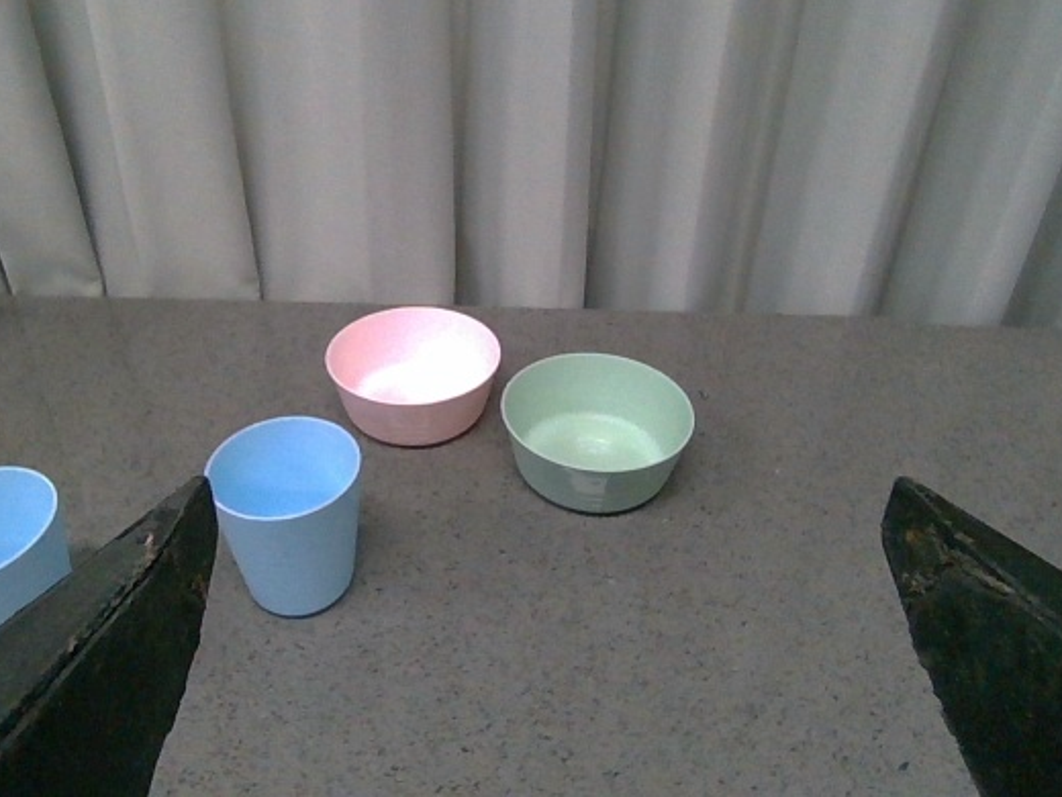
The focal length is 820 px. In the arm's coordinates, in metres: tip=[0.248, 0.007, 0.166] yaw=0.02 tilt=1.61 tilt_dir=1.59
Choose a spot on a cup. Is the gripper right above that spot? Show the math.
Cup: pixel (286, 475)
Spot straight below the gripper: below the picture
Error right in the picture ≈ -0.113 m
Error up in the picture ≈ 0.277 m
Picture right, in the arm's axes = (cos(yaw), sin(yaw)) = (cos(0.02), sin(0.02)) = (1.000, 0.020)
Picture up, in the arm's axes = (-sin(yaw), cos(yaw)) = (-0.020, 1.000)
Move = error right · picture right + error up · picture up = -0.113 · (1.000, 0.020) + 0.277 · (-0.020, 1.000) = (-0.119, 0.275) m
Goal = tip + move = (0.248, 0.007) + (-0.119, 0.275) = (0.129, 0.282) m
Length of the move = √((-0.119)² + 0.275²) = 0.300 m
Lined up (within 0.02 m)? 0.300 ≥ 0.02, so no
